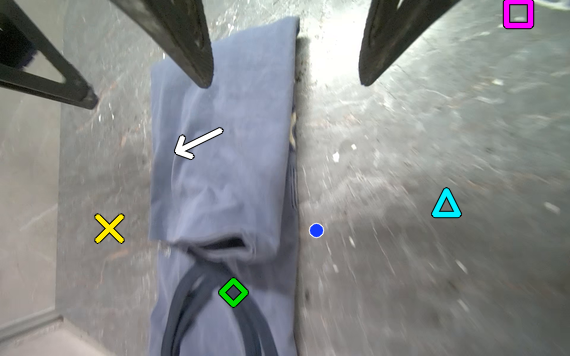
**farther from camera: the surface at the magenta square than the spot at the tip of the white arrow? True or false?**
false

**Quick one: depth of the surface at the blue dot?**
18.2 cm, roughly.

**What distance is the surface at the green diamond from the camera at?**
Approximately 21.0 cm.

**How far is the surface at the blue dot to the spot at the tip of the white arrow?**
18.6 cm

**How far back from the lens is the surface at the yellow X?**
Approximately 34.6 cm.

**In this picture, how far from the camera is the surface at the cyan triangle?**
Its depth is about 14.2 cm.

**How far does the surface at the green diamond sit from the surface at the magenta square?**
My estimate is 30.4 cm.

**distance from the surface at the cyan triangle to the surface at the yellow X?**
Roughly 47.1 cm.

